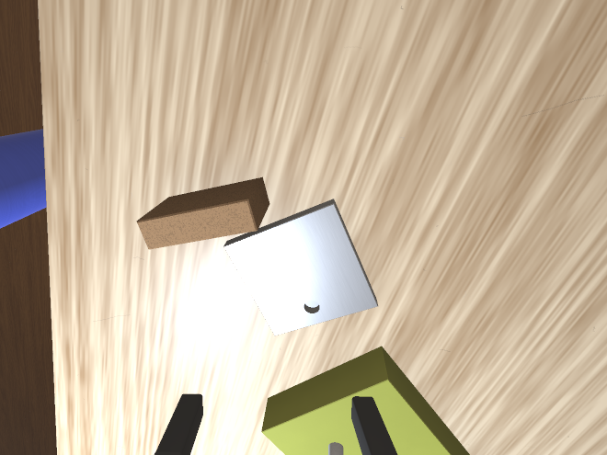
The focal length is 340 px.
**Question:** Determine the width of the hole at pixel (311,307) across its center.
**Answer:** approximately 1 centimetre

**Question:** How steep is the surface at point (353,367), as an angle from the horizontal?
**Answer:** approximately 90°

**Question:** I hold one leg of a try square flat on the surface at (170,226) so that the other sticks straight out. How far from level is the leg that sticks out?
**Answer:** approximately 90°

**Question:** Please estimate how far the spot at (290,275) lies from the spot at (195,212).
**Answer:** approximately 8 centimetres

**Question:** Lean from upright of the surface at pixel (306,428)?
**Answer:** approximately 90°

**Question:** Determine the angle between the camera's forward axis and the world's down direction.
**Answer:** approximately 24°

